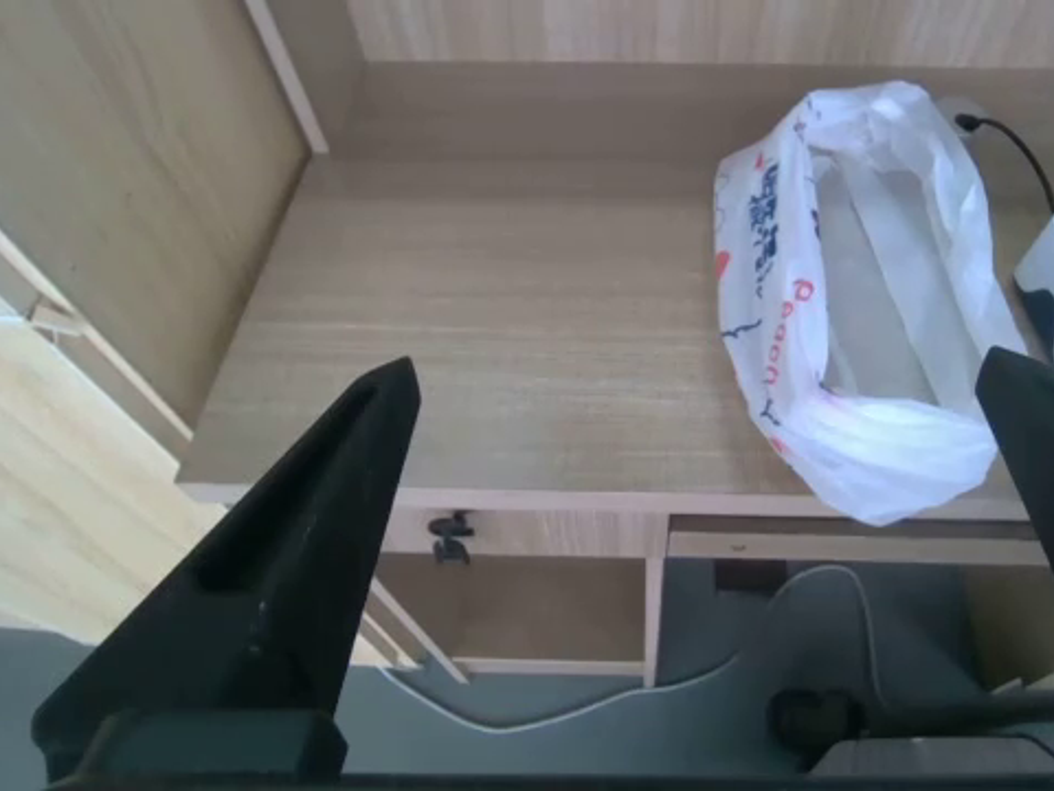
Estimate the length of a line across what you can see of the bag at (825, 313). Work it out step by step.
Actual size: about 18.3 cm
Endpoints: (725, 340), (991, 271)
Apparent size = sqrt((991 - 725)^2 + (340 - 271)^2) = 275 px
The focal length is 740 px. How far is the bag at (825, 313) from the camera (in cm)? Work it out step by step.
Distance from the camera = focal length * actual size / apparent size = 740 * 18.3 / 275 = 49.2 cm
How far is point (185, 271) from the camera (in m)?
0.49
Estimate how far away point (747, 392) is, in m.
0.44
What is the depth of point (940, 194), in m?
0.52
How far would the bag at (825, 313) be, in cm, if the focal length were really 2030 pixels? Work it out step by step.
Distance from the camera = focal length * actual size / apparent size = 2030 * 18.3 / 275 = 135.1 cm
